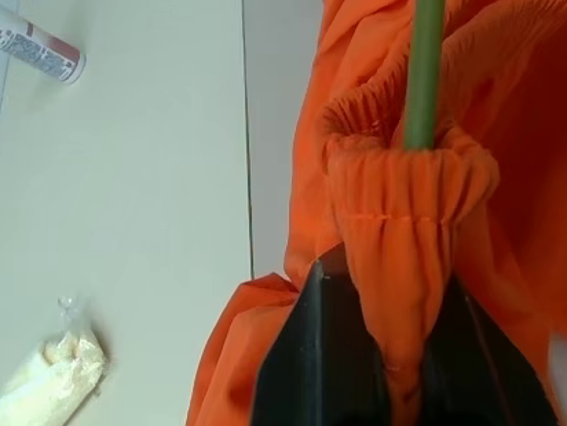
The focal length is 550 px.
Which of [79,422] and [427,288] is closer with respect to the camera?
[427,288]

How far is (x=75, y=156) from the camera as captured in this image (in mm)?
505

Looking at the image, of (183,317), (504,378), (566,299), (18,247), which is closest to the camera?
(504,378)

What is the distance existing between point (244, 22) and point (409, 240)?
376 mm

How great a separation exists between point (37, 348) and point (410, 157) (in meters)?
0.389

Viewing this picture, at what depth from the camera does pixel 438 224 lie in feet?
0.201

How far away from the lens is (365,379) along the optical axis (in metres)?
0.058

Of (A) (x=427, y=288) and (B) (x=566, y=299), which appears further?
(B) (x=566, y=299)

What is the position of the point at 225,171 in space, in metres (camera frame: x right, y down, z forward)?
(-0.038, -0.027, 0.366)

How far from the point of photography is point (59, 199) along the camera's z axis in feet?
1.635

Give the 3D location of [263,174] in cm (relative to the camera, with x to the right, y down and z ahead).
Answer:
(-1.2, -2.4, 34.4)

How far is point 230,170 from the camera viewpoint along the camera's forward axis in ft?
1.191

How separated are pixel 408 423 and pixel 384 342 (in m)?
0.010

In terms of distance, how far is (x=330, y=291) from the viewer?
68 millimetres

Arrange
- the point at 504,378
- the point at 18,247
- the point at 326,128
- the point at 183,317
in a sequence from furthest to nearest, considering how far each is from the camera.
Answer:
the point at 18,247, the point at 183,317, the point at 326,128, the point at 504,378

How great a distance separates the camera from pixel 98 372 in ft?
1.227

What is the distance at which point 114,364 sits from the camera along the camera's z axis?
14.81 inches

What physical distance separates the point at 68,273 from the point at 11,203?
0.158 metres

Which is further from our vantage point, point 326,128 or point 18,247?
point 18,247

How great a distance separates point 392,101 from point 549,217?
0.148 metres

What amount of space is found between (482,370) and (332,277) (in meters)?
0.022

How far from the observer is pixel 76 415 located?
0.386m

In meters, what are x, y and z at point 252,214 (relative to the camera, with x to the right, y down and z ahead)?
(-0.019, 0.001, 0.338)
